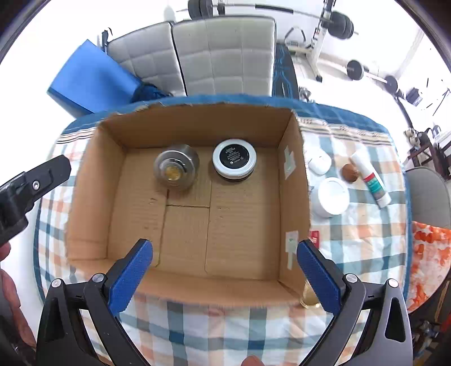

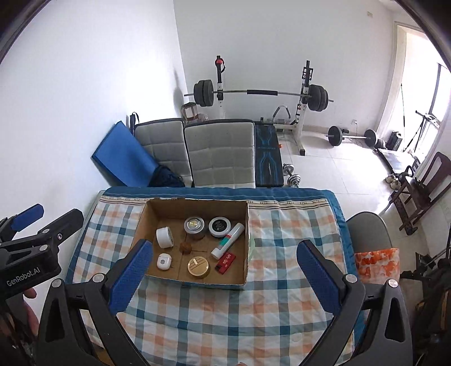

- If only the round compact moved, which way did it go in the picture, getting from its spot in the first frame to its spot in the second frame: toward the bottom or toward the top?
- Toward the bottom
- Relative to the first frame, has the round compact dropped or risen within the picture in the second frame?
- Dropped
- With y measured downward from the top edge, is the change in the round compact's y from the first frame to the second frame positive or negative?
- Positive
